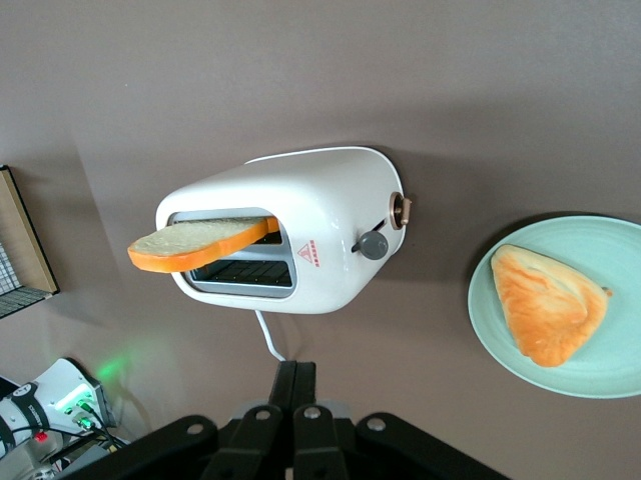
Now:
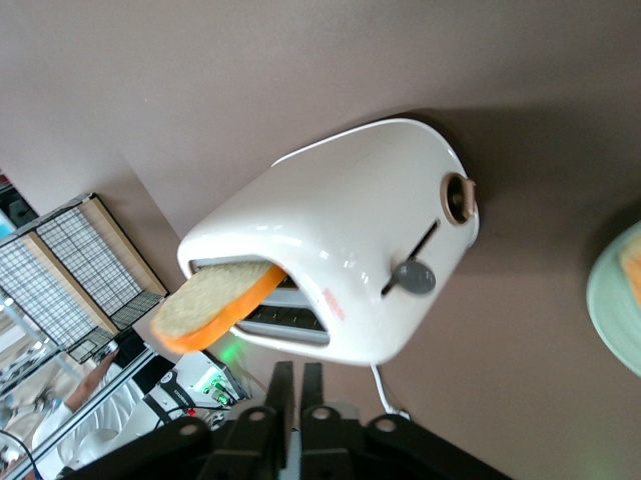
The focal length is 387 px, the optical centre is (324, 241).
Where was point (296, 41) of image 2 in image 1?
[296, 73]
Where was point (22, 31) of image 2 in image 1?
out of view
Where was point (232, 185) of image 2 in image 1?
[191, 180]
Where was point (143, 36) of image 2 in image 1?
[149, 32]
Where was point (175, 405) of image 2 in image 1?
[25, 424]
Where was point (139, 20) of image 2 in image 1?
[151, 18]
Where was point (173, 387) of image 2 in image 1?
[29, 402]
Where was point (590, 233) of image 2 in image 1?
[476, 251]
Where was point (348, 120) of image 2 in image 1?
[320, 141]
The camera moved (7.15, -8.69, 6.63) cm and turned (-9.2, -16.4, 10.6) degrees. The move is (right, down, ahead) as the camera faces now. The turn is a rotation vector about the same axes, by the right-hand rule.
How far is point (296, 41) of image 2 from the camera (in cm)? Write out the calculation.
Match in image 1: (296, 73)
Lens distortion: small
Without the rotation = (296, 73) rotated by (9.2, 16.4, -10.6) degrees = (370, -11)
Disparity in x = 370 - 296 = 74 px
Pixels from centre = 370 - 324 = 46 px
Depth = (focal length · move right - pixels from centre · move ahead) / disparity = (387 · 7.15 - 46 · 6.63) / 74 = (2767.05 - 304.98) / 74 = 2462.07 / 74 = 33.3 cm
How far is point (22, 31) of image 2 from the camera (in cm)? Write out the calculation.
Match in image 1: out of view, so can't triangulate
Depth ≈ 62.0 cm
